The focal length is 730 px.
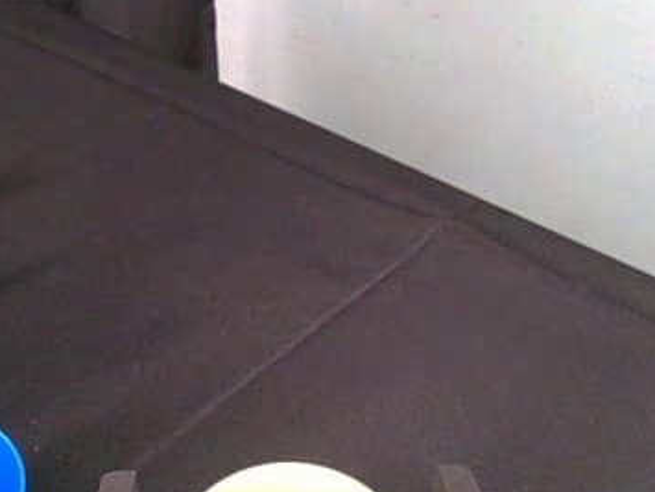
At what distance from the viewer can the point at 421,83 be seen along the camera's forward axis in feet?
2.650

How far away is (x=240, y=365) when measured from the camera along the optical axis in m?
0.356

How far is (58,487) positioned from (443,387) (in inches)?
7.13

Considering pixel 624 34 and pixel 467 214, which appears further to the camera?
pixel 624 34

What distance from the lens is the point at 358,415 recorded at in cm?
33.6

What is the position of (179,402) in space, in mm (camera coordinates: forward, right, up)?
(336, -70, -74)

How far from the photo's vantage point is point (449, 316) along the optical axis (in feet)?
1.286

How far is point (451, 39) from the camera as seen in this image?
758 millimetres

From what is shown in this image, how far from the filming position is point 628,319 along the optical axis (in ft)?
1.299

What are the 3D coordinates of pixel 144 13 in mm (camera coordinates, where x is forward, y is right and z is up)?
(823, -211, 269)

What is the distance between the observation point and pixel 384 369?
360 millimetres

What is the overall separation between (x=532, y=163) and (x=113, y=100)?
0.420 meters

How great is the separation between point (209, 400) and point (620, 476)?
18.1 cm

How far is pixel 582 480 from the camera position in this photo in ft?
1.038

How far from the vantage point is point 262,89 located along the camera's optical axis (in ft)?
3.252

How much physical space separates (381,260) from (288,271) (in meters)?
0.054

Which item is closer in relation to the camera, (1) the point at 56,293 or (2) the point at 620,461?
(2) the point at 620,461

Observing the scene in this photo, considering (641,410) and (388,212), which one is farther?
(388,212)

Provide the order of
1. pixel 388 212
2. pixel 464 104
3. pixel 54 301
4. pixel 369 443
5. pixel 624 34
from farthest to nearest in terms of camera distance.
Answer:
1. pixel 464 104
2. pixel 624 34
3. pixel 388 212
4. pixel 54 301
5. pixel 369 443

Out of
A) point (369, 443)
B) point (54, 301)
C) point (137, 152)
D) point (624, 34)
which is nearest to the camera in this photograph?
point (369, 443)

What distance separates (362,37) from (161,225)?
0.470m

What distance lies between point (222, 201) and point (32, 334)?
15.4cm

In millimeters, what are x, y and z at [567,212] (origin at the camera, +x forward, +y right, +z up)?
(756, 236, 33)
